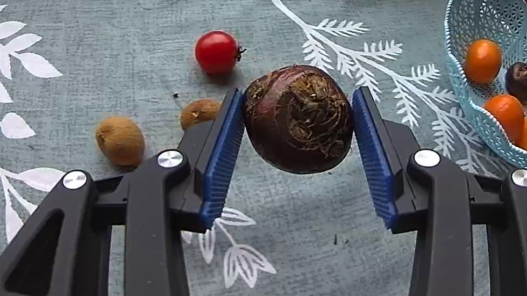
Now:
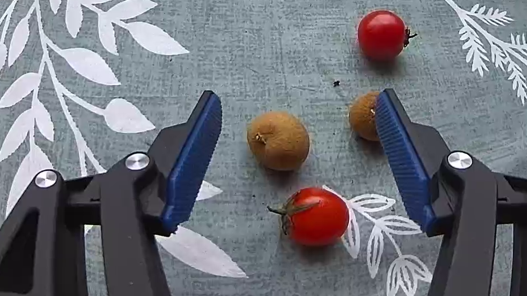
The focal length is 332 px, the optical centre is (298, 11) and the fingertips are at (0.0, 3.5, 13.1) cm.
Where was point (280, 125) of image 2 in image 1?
[115, 125]
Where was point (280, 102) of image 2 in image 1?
[129, 112]
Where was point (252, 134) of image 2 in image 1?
[97, 134]
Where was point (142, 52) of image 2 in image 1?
[29, 76]
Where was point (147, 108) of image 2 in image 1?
[30, 119]
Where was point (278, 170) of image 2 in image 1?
[120, 164]
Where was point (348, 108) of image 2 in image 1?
[181, 115]
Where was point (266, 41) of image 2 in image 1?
[122, 63]
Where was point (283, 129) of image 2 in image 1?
[117, 128]
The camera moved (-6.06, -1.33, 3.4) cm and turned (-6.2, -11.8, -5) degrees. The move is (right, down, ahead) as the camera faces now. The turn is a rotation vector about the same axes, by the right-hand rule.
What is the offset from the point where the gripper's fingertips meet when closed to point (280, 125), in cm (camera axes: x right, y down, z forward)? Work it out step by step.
Same point in image 1: (115, 125)
Lens distortion: too large to triangulate
Estimated depth ≈ 13.7 cm
Right of the camera ≈ -0.8 cm
Down from the camera ≈ 4.9 cm
From the fingertips = (right, down, depth) - fingertips = (-0.8, 4.9, 13.7) - (0.0, 3.5, 13.1) = (-0.8, 1.4, 0.6) cm
If I closed now, would that point be between the fingertips? maybe
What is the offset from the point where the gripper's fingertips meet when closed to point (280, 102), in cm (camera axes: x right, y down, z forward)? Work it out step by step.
Same point in image 1: (129, 112)
Lens distortion: too large to triangulate
Estimated depth ≈ 16.9 cm
Right of the camera ≈ -1.0 cm
Down from the camera ≈ 4.8 cm
From the fingertips = (right, down, depth) - fingertips = (-1.0, 4.8, 16.9) - (0.0, 3.5, 13.1) = (-1.0, 1.3, 3.8) cm
If I closed now, would that point be between the fingertips? no
